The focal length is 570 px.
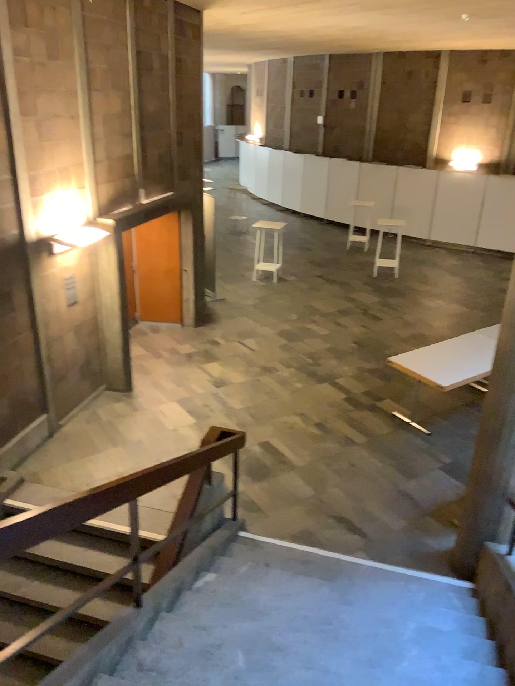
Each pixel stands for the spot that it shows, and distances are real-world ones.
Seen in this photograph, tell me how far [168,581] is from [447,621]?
5.87 feet

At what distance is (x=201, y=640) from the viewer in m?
2.90

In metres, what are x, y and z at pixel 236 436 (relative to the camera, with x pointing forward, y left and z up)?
(4.18, 0.15, -0.75)

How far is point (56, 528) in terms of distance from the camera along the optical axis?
2135mm

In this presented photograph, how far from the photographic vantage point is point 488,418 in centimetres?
423

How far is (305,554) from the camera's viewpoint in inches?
177

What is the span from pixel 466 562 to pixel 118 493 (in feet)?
10.4

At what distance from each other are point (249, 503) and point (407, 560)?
143 centimetres

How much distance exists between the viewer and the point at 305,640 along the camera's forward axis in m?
3.08

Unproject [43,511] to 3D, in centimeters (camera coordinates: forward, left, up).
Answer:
(208, 78, -65)

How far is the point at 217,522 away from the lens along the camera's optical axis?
15.2 feet

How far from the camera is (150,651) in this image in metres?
2.73

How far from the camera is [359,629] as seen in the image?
3.35 metres

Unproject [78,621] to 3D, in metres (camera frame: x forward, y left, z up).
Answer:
(2.81, 0.89, -1.42)

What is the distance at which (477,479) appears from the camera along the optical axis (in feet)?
14.2
